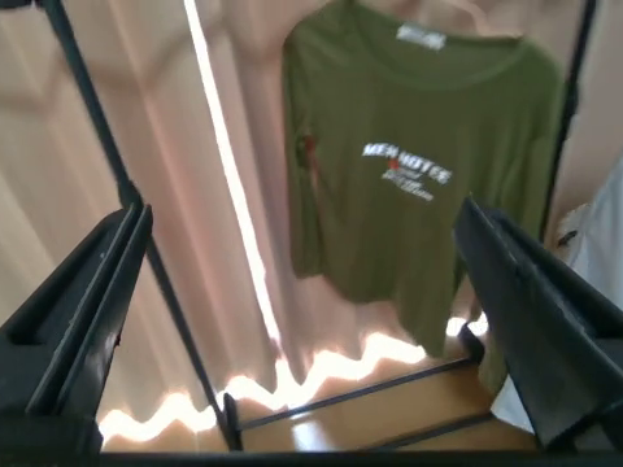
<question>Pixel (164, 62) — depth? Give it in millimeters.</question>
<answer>688mm</answer>
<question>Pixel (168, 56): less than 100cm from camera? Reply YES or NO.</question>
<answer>YES</answer>
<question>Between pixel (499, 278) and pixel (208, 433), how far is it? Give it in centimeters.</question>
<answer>124.6cm</answer>
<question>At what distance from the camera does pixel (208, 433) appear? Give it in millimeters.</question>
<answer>1193mm</answer>
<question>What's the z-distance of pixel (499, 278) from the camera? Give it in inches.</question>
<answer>5.5in</answer>
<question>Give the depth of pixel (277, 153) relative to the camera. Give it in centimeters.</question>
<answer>82.9cm</answer>
